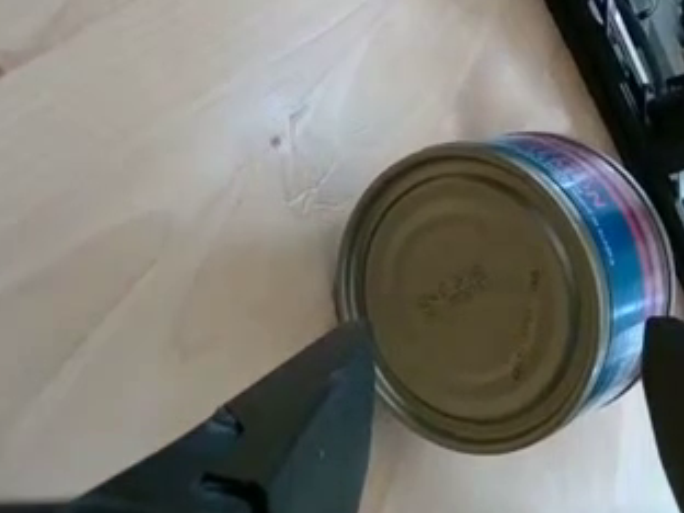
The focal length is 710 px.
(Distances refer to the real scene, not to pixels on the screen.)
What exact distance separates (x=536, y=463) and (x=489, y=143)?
0.508ft

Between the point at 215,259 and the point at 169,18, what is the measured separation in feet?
0.199

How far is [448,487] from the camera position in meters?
0.221

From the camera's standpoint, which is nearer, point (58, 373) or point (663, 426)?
point (663, 426)

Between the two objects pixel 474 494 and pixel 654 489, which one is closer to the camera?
pixel 474 494

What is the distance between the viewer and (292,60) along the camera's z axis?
0.701 ft

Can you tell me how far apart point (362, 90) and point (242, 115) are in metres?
0.062

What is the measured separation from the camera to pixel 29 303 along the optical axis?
0.444 ft

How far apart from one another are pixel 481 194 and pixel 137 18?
0.294 feet

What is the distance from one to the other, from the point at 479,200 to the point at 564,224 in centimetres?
2.1

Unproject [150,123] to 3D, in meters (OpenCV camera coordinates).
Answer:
(-0.042, -0.030, 0.166)

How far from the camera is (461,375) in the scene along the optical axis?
16.9 cm

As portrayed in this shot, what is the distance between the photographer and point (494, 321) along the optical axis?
163 millimetres

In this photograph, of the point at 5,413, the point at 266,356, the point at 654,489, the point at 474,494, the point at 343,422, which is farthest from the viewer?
the point at 654,489

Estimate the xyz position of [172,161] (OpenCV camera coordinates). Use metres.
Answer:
(-0.038, -0.022, 0.168)

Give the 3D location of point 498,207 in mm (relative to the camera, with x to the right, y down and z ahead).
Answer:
(36, -11, 160)

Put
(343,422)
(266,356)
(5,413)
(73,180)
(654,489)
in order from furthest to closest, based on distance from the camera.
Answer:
(654,489) > (266,356) > (73,180) > (5,413) > (343,422)

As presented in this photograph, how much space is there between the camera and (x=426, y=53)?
11.16 inches

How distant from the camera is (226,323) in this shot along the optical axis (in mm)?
169

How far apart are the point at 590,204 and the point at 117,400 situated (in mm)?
108

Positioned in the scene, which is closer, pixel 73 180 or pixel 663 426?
pixel 663 426

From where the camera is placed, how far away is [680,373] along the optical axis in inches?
3.44

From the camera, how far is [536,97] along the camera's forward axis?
0.375 metres
